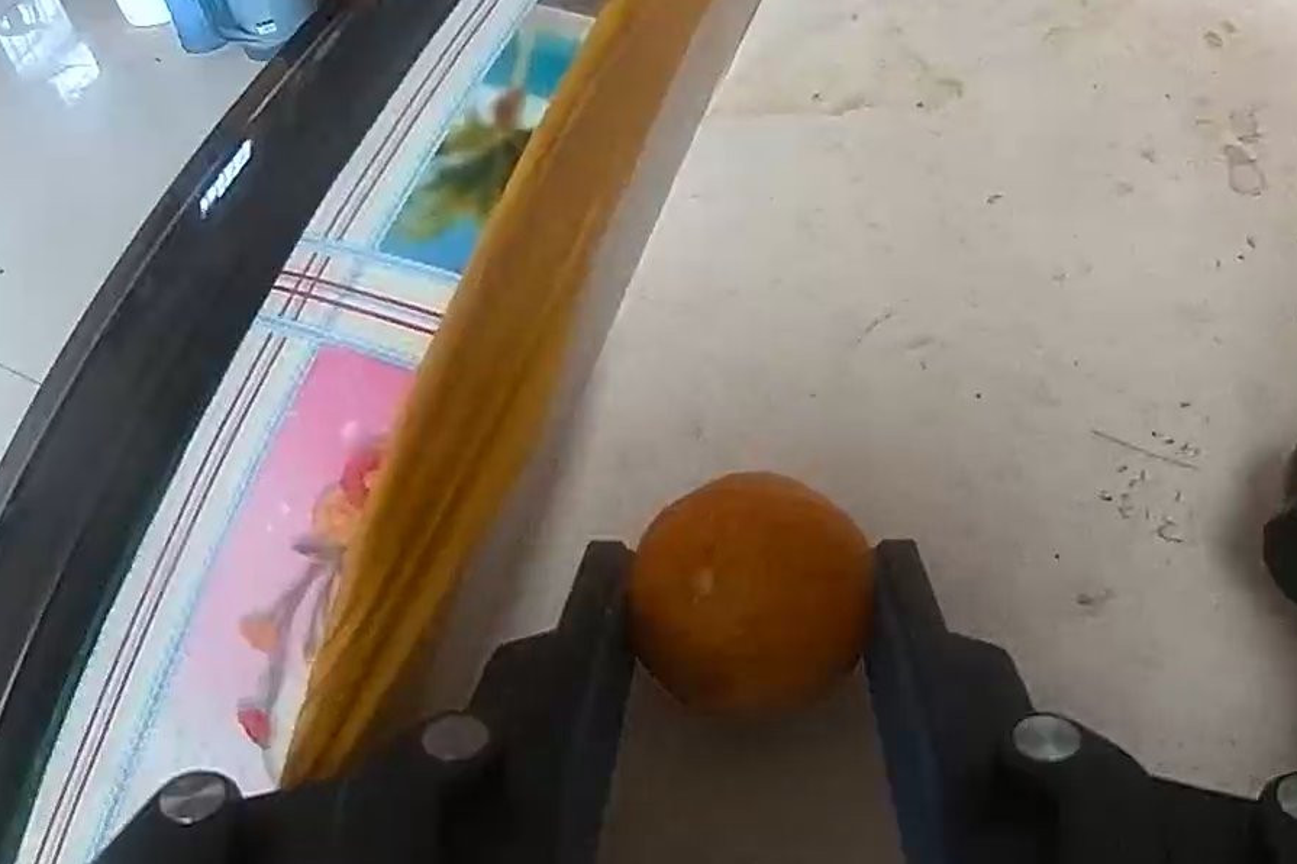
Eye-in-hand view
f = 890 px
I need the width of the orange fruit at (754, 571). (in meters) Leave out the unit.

0.030

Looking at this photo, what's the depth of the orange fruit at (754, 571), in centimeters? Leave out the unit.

10.4

